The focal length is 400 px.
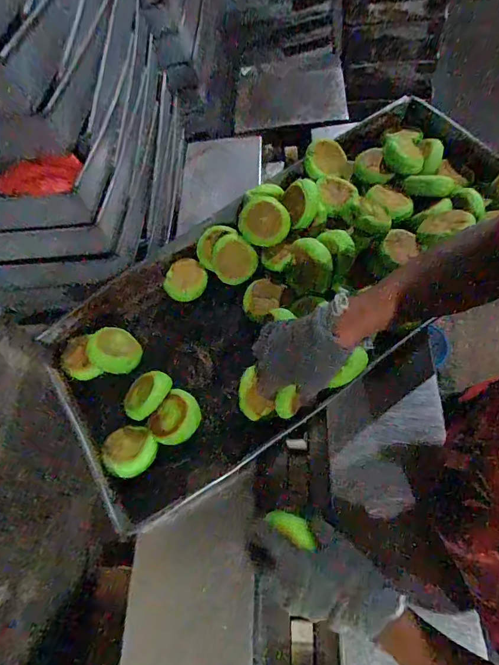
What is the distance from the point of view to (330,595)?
46.4cm

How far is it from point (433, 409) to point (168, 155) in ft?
2.287

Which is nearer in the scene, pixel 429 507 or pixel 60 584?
pixel 429 507

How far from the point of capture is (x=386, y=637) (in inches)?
15.54

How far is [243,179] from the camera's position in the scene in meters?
0.872

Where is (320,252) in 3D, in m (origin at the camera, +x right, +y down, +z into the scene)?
(0.108, -0.120, 0.589)

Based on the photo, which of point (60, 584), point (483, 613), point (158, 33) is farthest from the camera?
point (60, 584)

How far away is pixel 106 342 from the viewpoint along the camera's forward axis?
648 millimetres

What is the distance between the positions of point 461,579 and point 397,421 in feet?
0.657

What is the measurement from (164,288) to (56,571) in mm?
873

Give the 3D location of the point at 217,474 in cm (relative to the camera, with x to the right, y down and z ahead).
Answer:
(-4.5, 20.9, 59.3)

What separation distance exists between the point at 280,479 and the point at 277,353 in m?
0.175

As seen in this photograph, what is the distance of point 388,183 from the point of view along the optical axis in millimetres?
673

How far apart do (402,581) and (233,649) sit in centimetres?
23.8

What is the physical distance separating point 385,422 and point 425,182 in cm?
40.5

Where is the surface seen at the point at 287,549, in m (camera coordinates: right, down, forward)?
(0.050, 0.272, 0.496)

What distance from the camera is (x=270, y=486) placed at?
0.542 metres

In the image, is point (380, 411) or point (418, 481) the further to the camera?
point (380, 411)

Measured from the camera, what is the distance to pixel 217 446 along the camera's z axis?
2.010 ft

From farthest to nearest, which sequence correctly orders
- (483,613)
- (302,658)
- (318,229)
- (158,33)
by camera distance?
(158,33)
(318,229)
(302,658)
(483,613)

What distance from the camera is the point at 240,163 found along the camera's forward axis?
85.8 cm

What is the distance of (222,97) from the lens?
1.035 m

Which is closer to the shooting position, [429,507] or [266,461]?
[429,507]
